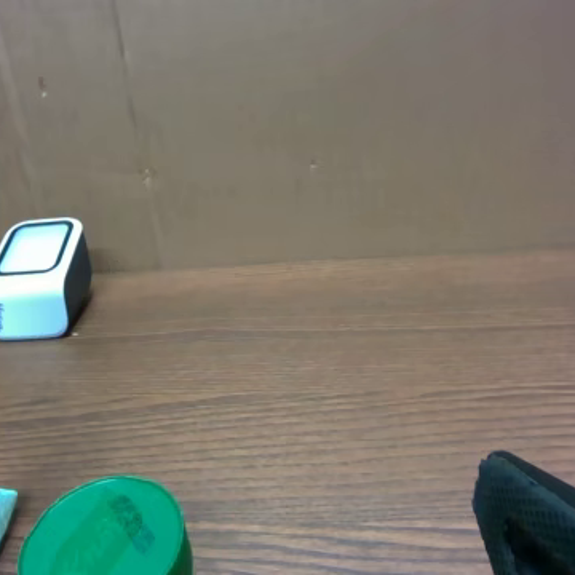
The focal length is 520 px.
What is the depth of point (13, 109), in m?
0.589
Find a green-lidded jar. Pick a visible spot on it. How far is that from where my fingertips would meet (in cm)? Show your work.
Where the fingertips would meet: at (229, 476), depth ≈ 9.5 cm
Green-lidded jar: at (109, 532), depth ≈ 20.7 cm
Forward = object depth − fingertip depth = 20.7 − 9.5 = 11.2 cm
Right of the fingertips ≈ -4.8 cm
Down from the fingertips ≈ 6.4 cm
Straight-line distance = √(forward² + right² + down²) = √(11.2² + (-4.8)² + 6.4²) = 13.8 cm
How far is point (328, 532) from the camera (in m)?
0.289
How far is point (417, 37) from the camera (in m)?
0.513
